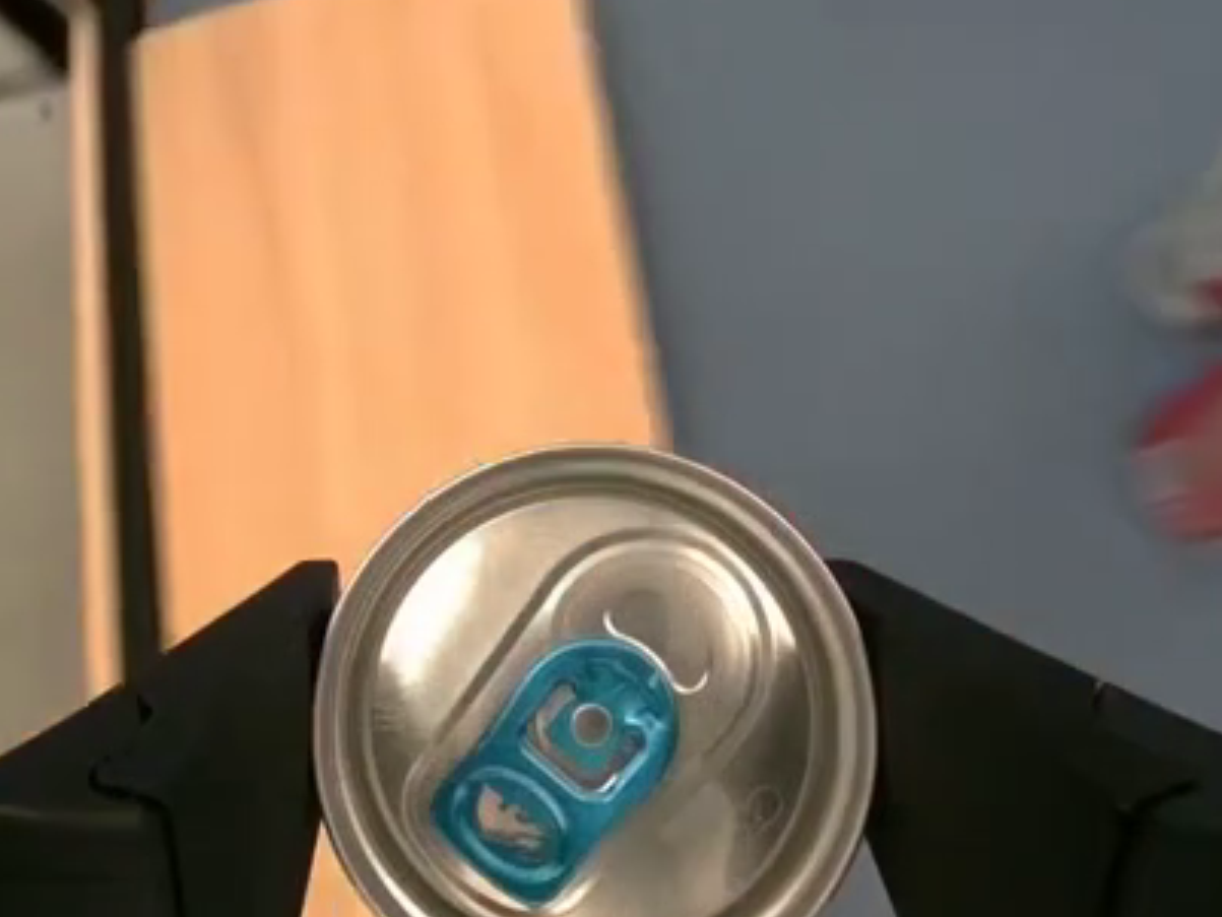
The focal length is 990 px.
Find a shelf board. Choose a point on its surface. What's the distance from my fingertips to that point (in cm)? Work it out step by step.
Where the fingertips would meet: pixel (579, 608), depth ≈ 11.0 cm
Shelf board: pixel (361, 278), depth ≈ 37.5 cm
Forward = object depth - fingertip depth = 37.5 - 11.0 = 26.5 cm
Right of the fingertips ≈ -5.8 cm
Down from the fingertips ≈ -7.8 cm
Distance = √(forward² + right² + down²) = √(26.5² + (-5.8)² + (-7.8)²) = 28.2 cm
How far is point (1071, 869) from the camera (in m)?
0.066
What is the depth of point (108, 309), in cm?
43.5
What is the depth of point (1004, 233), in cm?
36.2
